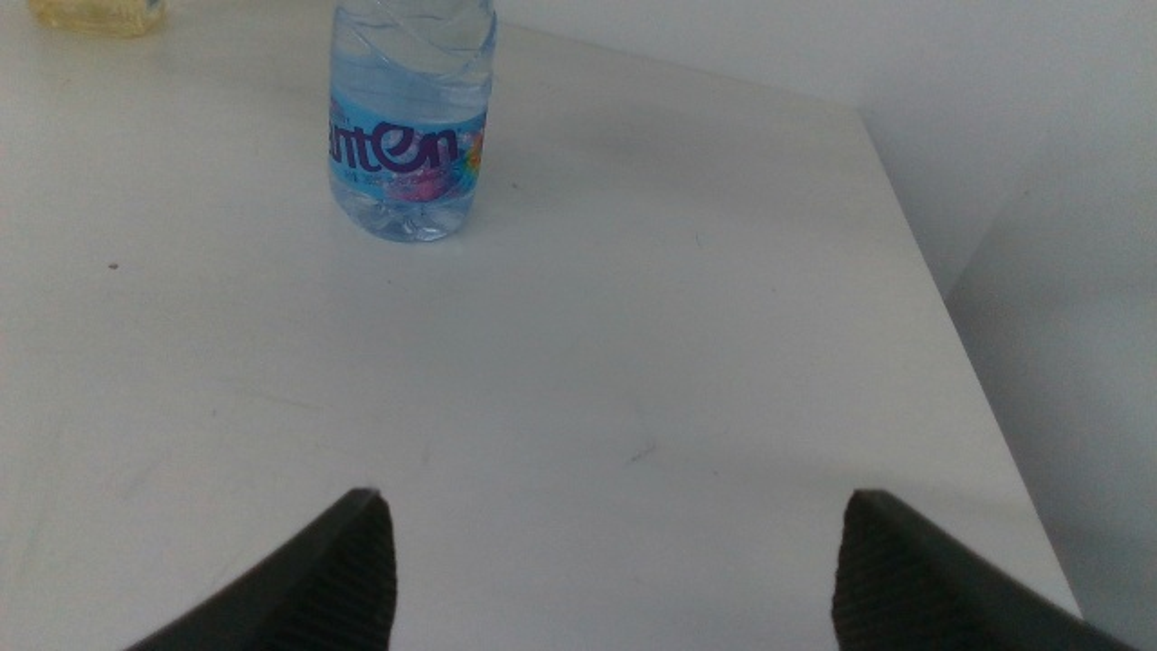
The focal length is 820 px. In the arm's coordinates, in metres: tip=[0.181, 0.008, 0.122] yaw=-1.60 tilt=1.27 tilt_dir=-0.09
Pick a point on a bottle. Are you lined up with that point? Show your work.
Bottle: at (411, 55)
Going straight down, the gripper lands: below the image
Gap right in the image ≈ -0.069 m
Gap up in the image ≈ 0.243 m
Image right, in the arm's axes = (cos(yaw), sin(yaw)) = (cos(-1.60), sin(-1.60)) = (-0.029, -1.000)
Image up, in the arm's axes = (-sin(yaw), cos(yaw)) = (1.000, -0.029)
Move = gap right · image right + gap up · image up = -0.069 · (-0.029, -1.000) + 0.243 · (1.000, -0.029) = (0.245, 0.062) m
Goal = tip + move = (0.181, 0.008) + (0.245, 0.062) = (0.426, 0.070) m
Length of the move = √(0.245² + 0.062²) = 0.253 m
Lined up (within 0.02 m)? 0.253 ≥ 0.02, so no
